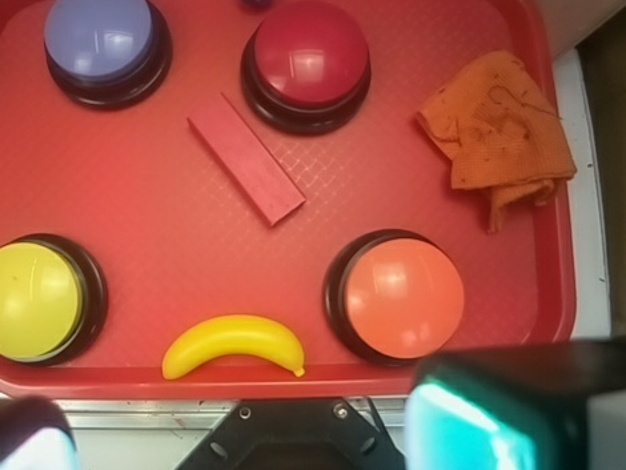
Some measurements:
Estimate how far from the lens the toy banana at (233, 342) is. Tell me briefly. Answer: Looks like 27.7 cm.
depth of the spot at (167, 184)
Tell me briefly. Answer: Estimated at 30.9 cm.
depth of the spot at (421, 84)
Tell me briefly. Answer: Estimated at 34.7 cm.
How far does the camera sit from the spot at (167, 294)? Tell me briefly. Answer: Depth: 29.7 cm.
